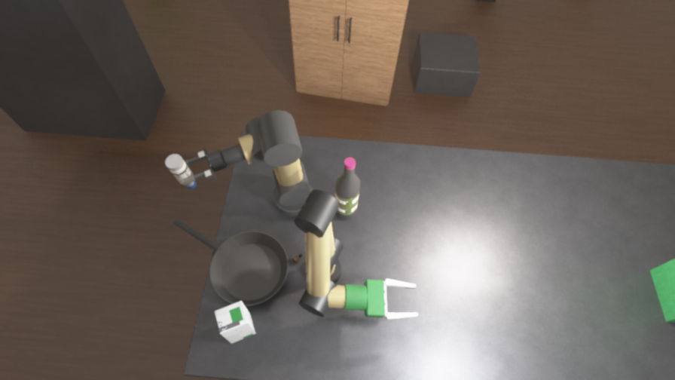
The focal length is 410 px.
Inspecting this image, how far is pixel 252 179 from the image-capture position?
1.474 metres

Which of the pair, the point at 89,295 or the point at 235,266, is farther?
the point at 89,295

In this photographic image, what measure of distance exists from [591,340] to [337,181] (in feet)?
2.948

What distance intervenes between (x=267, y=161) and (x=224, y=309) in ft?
1.353

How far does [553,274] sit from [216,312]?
104.8 cm

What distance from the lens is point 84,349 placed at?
5.891ft

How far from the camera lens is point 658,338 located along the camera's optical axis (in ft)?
4.054

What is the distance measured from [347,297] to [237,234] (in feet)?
1.431

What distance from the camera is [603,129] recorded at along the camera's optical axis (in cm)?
249.0

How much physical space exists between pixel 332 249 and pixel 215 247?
1.356ft

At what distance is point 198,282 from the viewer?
77.03 inches

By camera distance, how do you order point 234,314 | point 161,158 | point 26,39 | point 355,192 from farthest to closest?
1. point 161,158
2. point 26,39
3. point 355,192
4. point 234,314

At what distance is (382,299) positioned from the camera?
1.123 metres

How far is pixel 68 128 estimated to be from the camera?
2.306m

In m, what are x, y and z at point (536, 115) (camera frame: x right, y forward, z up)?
(1.227, 2.529, 0.457)

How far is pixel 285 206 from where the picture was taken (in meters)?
1.385

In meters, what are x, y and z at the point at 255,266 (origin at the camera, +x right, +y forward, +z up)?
(-0.261, 1.310, -0.244)

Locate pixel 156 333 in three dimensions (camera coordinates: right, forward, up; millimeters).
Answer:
(-810, 1836, -642)

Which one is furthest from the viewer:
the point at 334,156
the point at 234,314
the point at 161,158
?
the point at 161,158

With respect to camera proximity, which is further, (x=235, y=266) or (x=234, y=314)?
(x=235, y=266)

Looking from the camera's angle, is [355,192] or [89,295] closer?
[355,192]

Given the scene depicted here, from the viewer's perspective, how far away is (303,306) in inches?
43.90

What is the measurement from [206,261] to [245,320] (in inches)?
39.58
